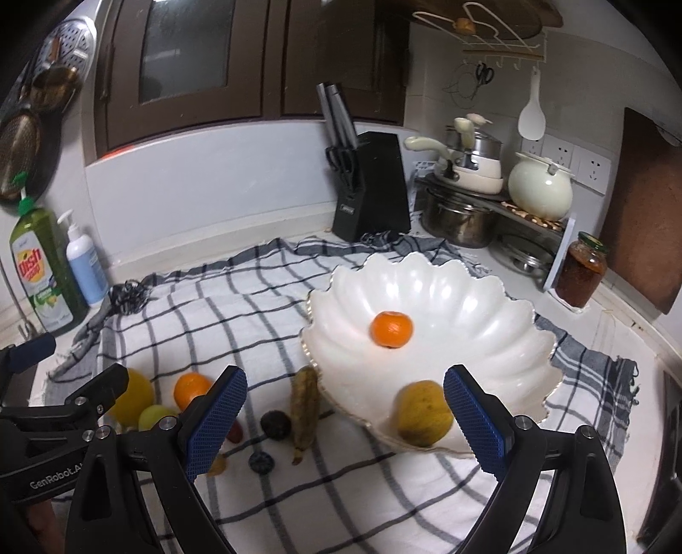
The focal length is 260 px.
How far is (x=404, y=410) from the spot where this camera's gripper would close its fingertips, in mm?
106

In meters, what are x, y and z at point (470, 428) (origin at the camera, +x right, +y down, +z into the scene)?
(0.045, 0.048, 0.077)

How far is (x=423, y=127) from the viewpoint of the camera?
1.923ft

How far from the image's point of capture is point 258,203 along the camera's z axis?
19.35 inches

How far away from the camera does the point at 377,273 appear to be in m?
0.351

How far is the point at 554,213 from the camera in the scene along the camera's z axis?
1.310 feet

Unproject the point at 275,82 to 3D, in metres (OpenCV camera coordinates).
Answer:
(-0.148, -0.445, 0.410)

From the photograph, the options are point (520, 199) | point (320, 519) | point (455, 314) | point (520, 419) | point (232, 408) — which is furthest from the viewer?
point (520, 199)

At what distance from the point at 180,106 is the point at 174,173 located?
0.151m

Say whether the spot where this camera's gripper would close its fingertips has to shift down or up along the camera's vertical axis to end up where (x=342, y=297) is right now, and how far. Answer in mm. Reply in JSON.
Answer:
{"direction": "up", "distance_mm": 32}

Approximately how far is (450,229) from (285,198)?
37.5 cm

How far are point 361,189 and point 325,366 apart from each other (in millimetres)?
360

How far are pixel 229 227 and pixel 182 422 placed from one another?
0.478m

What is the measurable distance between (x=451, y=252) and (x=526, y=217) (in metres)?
0.183

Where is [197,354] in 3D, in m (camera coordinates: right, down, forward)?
(-0.181, 0.075, 0.280)

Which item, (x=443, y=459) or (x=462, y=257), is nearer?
(x=443, y=459)

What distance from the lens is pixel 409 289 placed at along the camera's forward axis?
0.358 metres

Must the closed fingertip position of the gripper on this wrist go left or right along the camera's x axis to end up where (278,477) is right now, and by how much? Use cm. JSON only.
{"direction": "left", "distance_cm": 5.8}

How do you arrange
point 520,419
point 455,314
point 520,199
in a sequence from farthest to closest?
point 520,199 > point 455,314 > point 520,419

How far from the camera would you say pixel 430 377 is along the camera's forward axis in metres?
0.275

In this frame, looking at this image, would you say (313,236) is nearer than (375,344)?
No

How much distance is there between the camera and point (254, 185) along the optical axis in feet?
1.530

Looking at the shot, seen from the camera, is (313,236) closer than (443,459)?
No

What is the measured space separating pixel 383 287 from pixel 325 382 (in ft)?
0.598

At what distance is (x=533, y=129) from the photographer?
0.377 metres

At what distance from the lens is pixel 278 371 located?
27.5cm

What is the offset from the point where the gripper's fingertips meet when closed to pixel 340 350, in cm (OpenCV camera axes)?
(-0.6, 2.6, 15.0)
